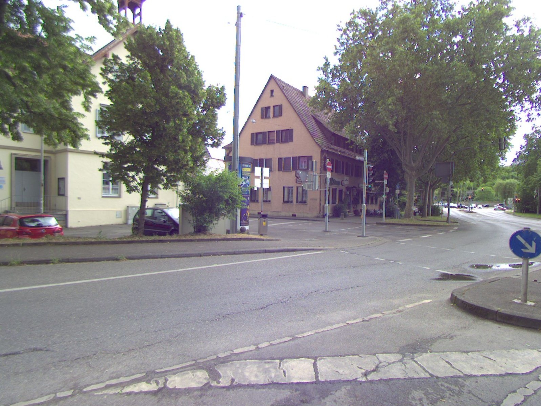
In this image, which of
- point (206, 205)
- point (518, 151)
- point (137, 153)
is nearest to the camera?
point (137, 153)

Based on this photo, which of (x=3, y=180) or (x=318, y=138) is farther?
(x=318, y=138)

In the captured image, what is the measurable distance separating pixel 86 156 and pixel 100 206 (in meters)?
3.18

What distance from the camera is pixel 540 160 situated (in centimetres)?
6025

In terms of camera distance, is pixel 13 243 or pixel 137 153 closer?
pixel 13 243

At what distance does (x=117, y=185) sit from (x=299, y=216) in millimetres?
15429

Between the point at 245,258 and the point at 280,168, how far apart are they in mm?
26495

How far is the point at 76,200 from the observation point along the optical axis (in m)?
21.2

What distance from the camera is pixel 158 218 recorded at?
623 inches

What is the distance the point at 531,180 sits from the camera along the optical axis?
61763 mm

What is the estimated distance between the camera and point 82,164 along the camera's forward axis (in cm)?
2145

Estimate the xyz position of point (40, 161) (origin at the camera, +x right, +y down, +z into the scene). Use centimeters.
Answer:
(-1520, -263, 2271)

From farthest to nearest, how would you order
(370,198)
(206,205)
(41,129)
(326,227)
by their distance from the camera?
1. (370,198)
2. (326,227)
3. (41,129)
4. (206,205)

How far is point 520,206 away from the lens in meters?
69.2

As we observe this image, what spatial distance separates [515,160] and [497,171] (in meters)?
30.2

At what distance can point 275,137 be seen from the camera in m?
35.0

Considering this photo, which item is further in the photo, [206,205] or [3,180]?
[3,180]

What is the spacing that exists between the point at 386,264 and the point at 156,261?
5689 millimetres

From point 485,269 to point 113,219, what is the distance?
2174cm

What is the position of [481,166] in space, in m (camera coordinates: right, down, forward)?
(27.80, -4.56, 42.72)

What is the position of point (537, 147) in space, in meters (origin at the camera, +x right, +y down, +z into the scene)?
(56.74, -11.28, 68.49)

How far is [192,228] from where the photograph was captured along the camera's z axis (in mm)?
12306

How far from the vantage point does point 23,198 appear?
22.1 m
